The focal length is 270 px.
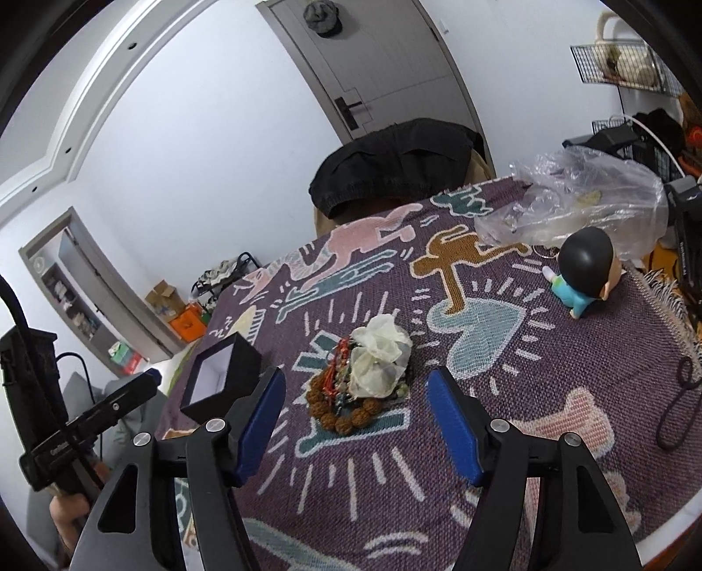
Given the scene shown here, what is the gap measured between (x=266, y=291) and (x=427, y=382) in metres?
0.44

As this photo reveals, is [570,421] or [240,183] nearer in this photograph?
[570,421]

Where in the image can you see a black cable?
(660,424)

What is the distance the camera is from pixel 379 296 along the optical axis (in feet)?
1.25

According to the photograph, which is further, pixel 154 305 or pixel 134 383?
pixel 154 305

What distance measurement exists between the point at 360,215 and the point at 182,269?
6.905ft

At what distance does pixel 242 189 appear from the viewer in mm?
1672

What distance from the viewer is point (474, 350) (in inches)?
9.74

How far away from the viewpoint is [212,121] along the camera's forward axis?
1329 millimetres

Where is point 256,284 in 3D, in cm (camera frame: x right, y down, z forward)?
(-24.1, -4.4, 62.6)

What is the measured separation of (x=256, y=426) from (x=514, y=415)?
19.6 cm

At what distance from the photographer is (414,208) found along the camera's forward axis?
1.645ft

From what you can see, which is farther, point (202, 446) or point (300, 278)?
point (300, 278)

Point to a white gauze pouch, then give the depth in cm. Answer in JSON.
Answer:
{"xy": [380, 358], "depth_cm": 24.2}

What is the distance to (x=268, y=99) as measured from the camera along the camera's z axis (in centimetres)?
127.6

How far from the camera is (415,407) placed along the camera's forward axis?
23.3 cm

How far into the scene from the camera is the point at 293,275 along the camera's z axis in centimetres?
57.4

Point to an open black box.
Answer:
(222, 376)

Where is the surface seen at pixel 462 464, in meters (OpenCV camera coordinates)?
(0.034, 0.052, 0.071)

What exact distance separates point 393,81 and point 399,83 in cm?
4.3
